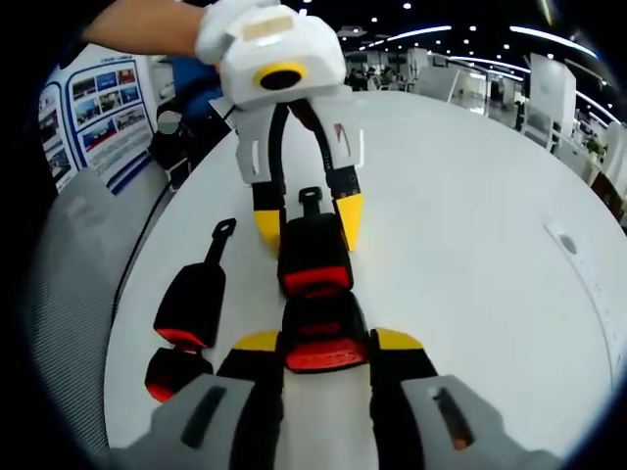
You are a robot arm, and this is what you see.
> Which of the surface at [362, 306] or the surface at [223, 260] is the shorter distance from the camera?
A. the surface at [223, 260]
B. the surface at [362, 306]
B
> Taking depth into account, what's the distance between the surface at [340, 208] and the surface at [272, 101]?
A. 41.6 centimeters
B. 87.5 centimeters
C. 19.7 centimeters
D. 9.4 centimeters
D
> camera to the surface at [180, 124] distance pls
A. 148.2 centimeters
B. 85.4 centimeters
B
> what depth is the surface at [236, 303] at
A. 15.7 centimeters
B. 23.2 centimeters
A
